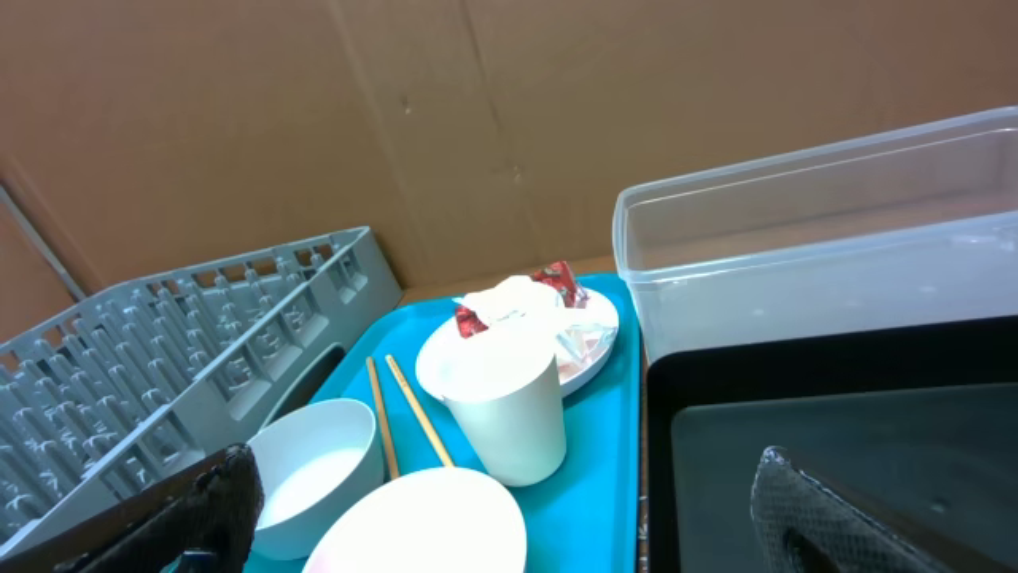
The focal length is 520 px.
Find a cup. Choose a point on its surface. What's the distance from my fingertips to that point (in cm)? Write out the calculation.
Where the fingertips would meet: at (503, 474), depth ≈ 9.5 cm
Cup: at (503, 397), depth ≈ 30.1 cm
Ahead = object depth - fingertip depth = 30.1 - 9.5 = 20.6 cm
Right of the fingertips ≈ 0.0 cm
Down from the fingertips ≈ 3.1 cm
Distance = sqrt(ahead^2 + right^2 + down^2) = sqrt(20.6^2 + 0.0^2 + 3.1^2) = 20.8 cm
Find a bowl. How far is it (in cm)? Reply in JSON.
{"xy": [436, 522], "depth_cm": 30.9}
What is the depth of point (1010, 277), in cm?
29.4
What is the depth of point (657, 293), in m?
0.338
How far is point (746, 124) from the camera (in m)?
0.527
